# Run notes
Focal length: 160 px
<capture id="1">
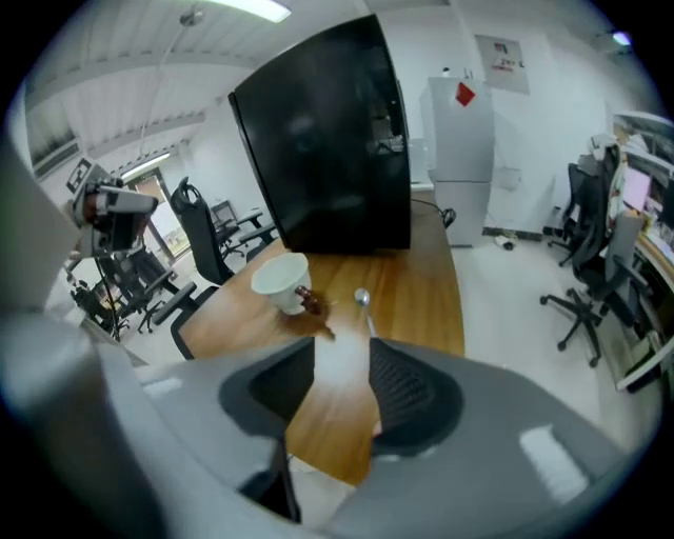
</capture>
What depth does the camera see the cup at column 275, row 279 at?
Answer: It's about 11.6 inches away.
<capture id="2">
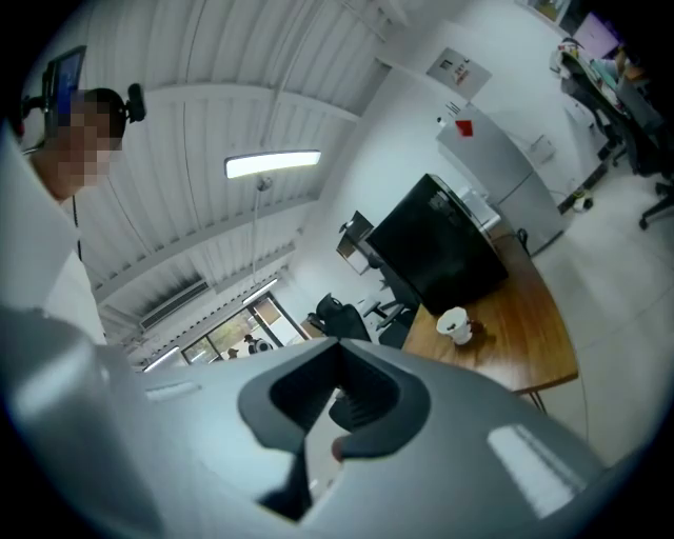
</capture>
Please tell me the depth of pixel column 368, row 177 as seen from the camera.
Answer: Maybe 87.4 inches.
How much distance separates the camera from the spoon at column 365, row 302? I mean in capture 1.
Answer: Looks like 10.9 inches.
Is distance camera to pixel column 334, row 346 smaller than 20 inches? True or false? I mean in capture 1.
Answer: true
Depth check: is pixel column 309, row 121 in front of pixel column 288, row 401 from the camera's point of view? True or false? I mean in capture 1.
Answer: false
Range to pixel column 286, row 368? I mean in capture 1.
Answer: That's 2.7 inches.
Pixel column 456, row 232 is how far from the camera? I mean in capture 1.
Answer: Looks like 52.2 inches.
